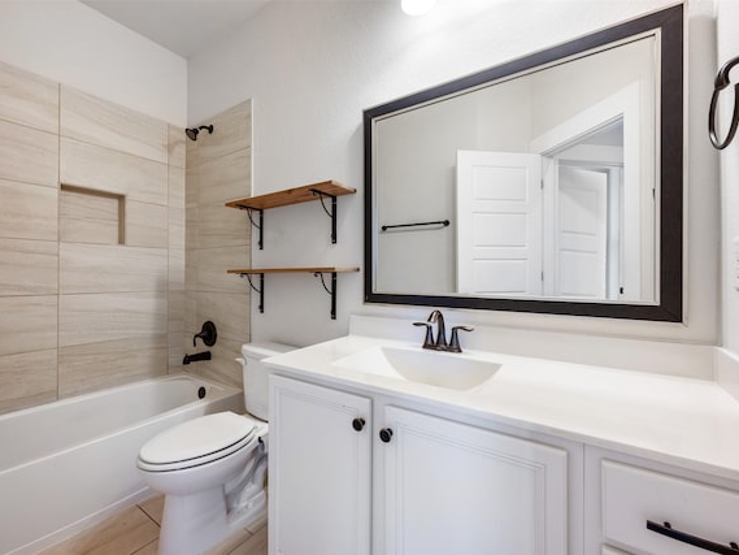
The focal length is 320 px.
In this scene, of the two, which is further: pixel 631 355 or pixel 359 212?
pixel 359 212

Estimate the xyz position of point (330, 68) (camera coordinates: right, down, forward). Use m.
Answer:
(-0.20, -1.04, 1.61)

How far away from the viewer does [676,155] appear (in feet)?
3.02

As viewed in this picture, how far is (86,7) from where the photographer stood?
184 cm

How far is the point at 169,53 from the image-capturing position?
224cm

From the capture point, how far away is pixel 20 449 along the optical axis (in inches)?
61.5

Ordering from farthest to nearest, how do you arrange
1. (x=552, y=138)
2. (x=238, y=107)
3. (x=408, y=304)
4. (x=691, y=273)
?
(x=238, y=107) > (x=408, y=304) > (x=552, y=138) > (x=691, y=273)

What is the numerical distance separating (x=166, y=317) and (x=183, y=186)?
96cm

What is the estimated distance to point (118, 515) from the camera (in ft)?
4.93

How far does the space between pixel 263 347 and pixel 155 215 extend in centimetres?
132

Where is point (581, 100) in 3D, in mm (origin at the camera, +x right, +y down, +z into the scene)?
(668, -561, 1057)

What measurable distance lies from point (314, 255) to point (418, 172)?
66 cm

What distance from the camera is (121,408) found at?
1.95 meters

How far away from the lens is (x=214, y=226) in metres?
2.14

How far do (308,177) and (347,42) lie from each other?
0.65 m

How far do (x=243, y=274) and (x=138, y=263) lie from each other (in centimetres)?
79

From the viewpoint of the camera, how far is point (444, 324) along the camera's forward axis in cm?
127

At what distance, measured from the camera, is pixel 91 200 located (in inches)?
75.4

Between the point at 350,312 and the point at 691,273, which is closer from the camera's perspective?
the point at 691,273

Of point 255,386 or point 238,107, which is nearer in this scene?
point 255,386

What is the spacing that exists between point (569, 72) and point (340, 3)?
44.8 inches

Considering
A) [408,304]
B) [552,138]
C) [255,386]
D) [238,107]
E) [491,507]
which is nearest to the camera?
[491,507]

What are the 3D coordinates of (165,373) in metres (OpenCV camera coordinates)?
(-1.44, 0.68, 2.23)
